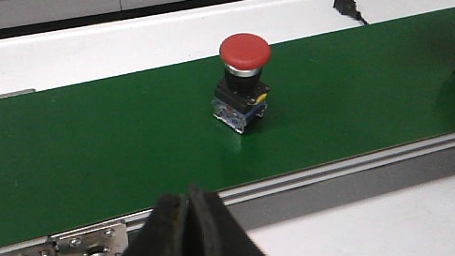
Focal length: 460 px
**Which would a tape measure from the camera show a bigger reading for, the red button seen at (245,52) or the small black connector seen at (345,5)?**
the small black connector

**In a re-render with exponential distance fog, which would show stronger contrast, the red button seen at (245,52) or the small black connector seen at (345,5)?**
the red button

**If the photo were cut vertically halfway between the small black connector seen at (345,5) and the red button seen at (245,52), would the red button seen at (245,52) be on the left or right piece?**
left

